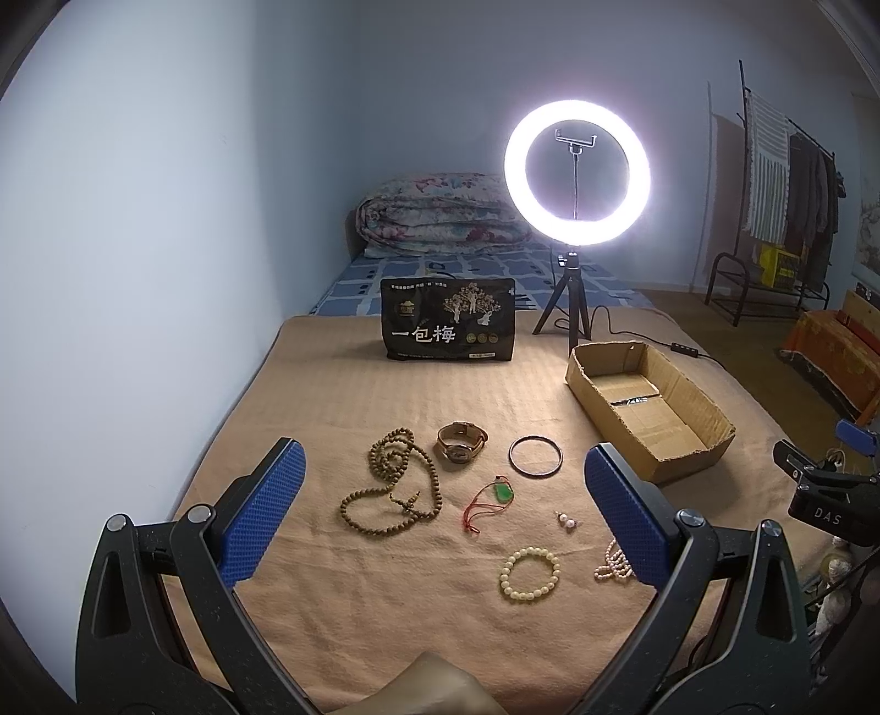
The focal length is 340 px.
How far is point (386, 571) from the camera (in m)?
0.280
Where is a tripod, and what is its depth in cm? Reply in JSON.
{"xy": [572, 279], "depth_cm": 59.2}
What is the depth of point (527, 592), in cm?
25.3
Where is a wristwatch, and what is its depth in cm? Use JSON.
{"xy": [460, 440], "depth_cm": 44.3}
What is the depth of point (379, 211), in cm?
122.1
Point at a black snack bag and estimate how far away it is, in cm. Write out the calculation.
Location: (432, 316)
Endpoints: (381, 317), (514, 318)
Size in the image = √((514 - 381)² + (318 - 317)²) = 133 px
Actual size ≈ 23.7 cm
Distance from the camera = focal length · actual size / size in the image = 340 · 23.7 / 133 = 60.6 cm
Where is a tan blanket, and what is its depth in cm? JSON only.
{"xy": [346, 606], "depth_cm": 24.0}
